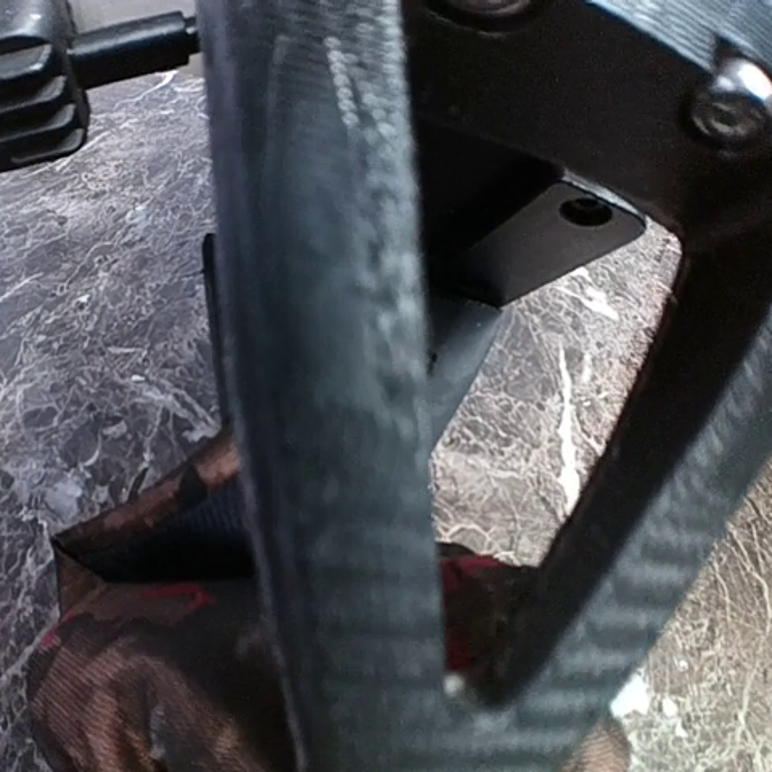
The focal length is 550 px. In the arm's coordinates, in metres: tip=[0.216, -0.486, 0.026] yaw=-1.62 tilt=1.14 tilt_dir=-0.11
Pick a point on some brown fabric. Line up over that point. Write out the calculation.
Brown fabric: pixel (177, 695)
Where the gripper would land: (330, 696)
Error right in the picture: about -0.022 m
Error up in the picture: about -0.011 m
Picture right, in the arm's axes = (cos(yaw), sin(yaw)) = (cos(-1.62), sin(-1.62)) = (-0.049, -0.999)
Picture up, in the arm's axes = (-sin(yaw), cos(yaw)) = (0.999, -0.049)
Move = error right * picture right + error up * picture up = -0.022 * (-0.049, -0.999) + (-0.011) * (0.999, -0.049) = (-0.010, 0.023) m
New position = tip + move = (0.216, -0.486) + (-0.010, 0.023) = (0.206, -0.463) m
Distance to move = sqrt((-0.010)^2 + 0.023^2) = 0.025 m
Lined up to begin with (within 0.02 m)? 0.025 >= 0.02, so no
